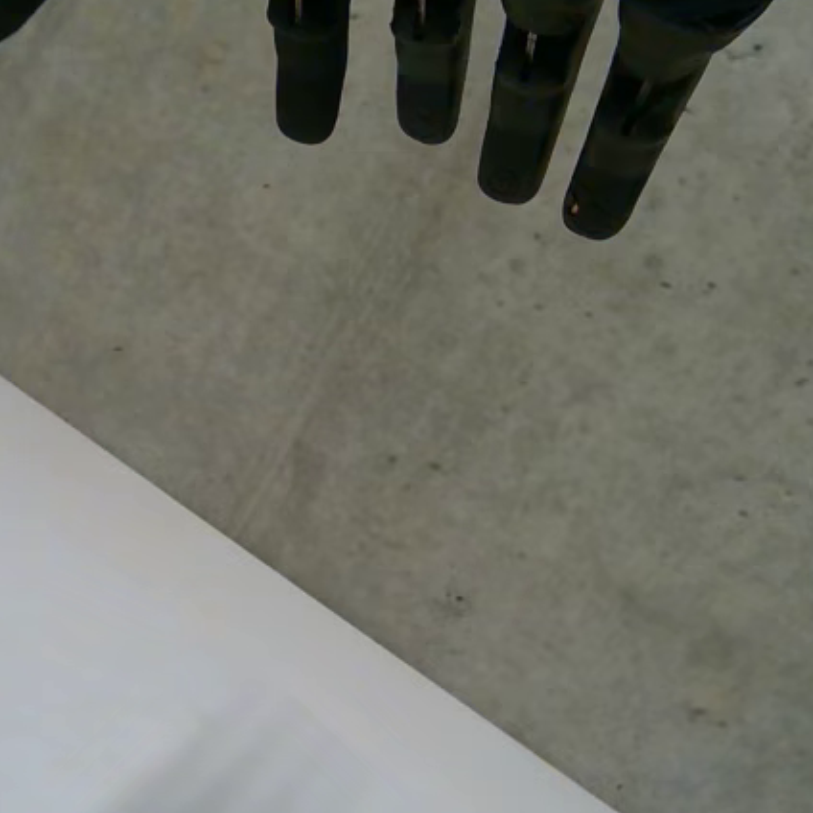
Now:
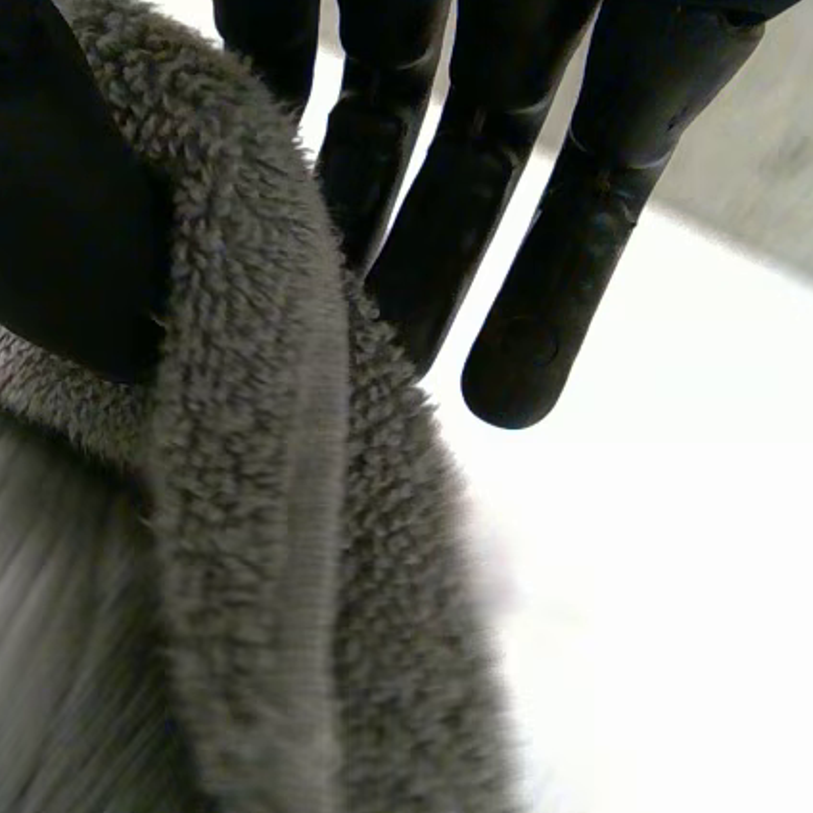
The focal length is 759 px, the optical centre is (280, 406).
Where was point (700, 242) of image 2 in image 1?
[387, 672]
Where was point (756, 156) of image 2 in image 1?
[429, 598]
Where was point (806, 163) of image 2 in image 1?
[464, 611]
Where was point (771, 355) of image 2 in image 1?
out of view
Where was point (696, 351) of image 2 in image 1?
out of view
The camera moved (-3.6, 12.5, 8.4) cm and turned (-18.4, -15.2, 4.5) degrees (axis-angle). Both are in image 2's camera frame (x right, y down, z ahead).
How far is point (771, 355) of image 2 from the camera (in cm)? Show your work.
In image 1: out of view, so can't triangulate
Depth ≈ 39.6 cm
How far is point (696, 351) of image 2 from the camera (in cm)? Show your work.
In image 1: out of view, so can't triangulate
Depth ≈ 36.6 cm
